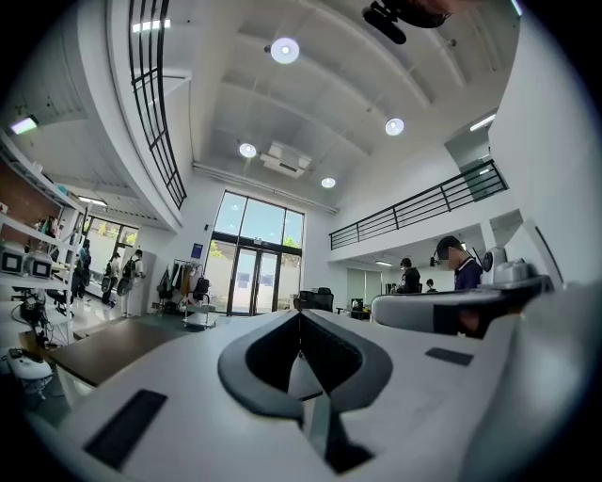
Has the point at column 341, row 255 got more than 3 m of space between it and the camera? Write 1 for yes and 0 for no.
1
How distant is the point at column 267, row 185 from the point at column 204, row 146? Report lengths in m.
Approx. 2.84 m
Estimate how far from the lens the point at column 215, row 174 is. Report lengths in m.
Approx. 4.55 m
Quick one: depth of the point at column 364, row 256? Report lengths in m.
Approx. 5.18 m
